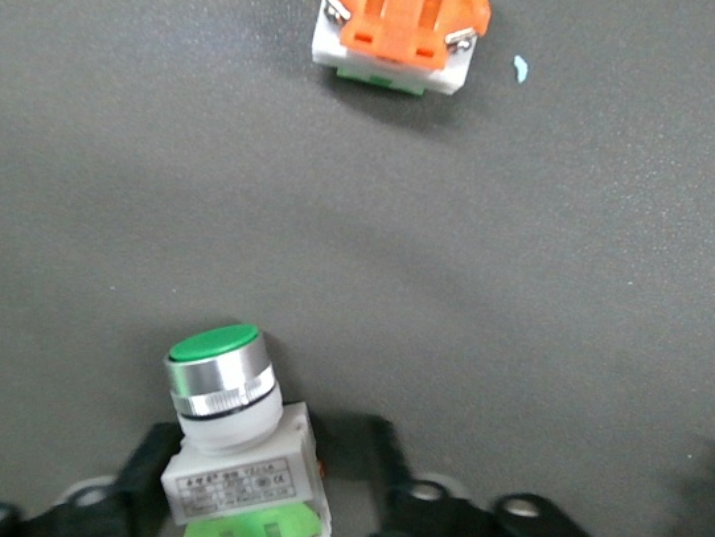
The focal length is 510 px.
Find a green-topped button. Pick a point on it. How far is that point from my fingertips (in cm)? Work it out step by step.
Where the fingertips would meet: pixel (274, 469), depth ≈ 16.4 cm
Green-topped button: pixel (213, 343), depth ≈ 13.4 cm
Forward = object depth - fingertip depth = 13.4 - 16.4 = -3.0 cm
Right of the fingertips ≈ -1.4 cm
Down from the fingertips ≈ -4.5 cm
Straight-line distance = √(forward² + right² + down²) = √((-3.0)² + (-1.4)² + (-4.5)²) = 5.6 cm
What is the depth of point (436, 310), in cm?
14.7
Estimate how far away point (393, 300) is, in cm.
14.7
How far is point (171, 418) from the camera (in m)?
0.16
